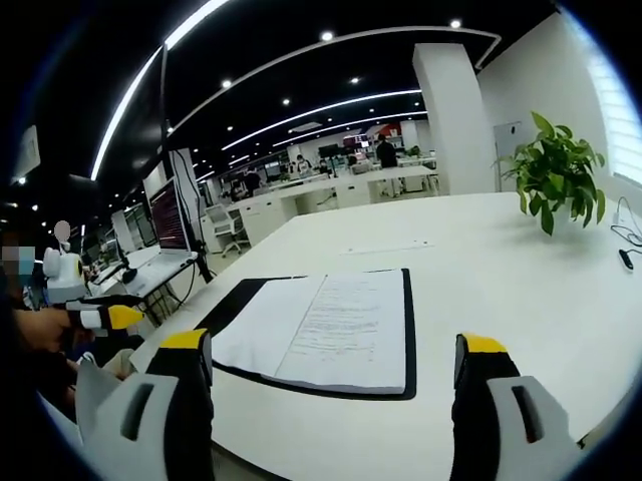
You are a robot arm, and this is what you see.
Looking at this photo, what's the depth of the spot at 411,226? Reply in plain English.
0.71 meters from the camera.
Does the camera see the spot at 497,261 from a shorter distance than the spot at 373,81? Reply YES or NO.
YES
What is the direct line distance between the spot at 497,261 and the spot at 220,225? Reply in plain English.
They're about 3.52 meters apart.
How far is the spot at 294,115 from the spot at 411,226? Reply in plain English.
I'd say 5.21 meters.
